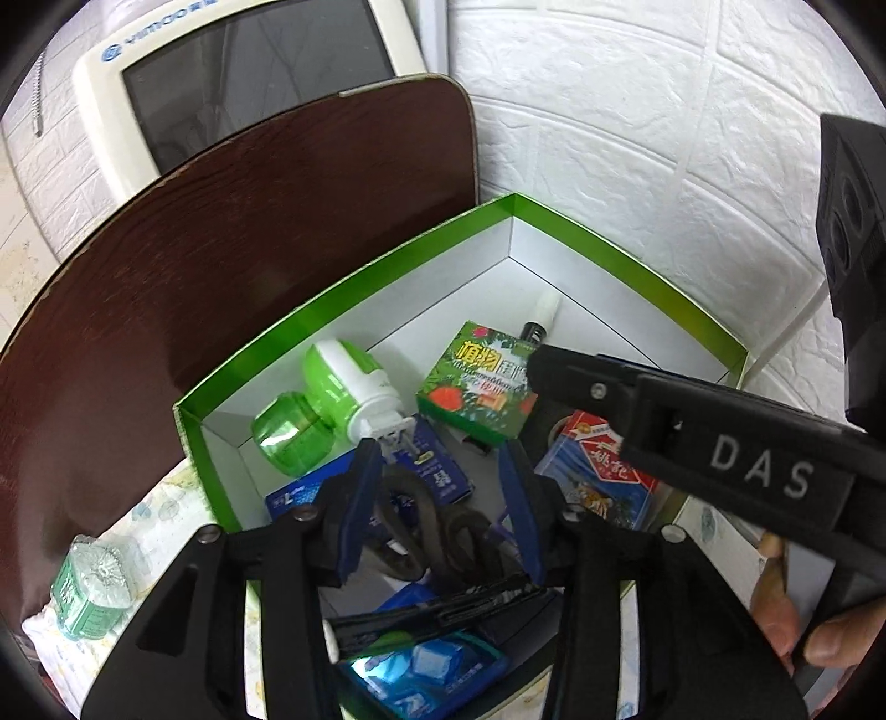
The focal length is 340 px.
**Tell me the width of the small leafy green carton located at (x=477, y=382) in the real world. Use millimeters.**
56mm

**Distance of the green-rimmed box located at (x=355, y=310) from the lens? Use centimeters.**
20cm

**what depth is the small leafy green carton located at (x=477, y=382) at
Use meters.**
0.17m

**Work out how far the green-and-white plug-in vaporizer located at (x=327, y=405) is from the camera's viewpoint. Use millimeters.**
160mm

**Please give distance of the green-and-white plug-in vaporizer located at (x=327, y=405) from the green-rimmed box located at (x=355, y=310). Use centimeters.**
7cm

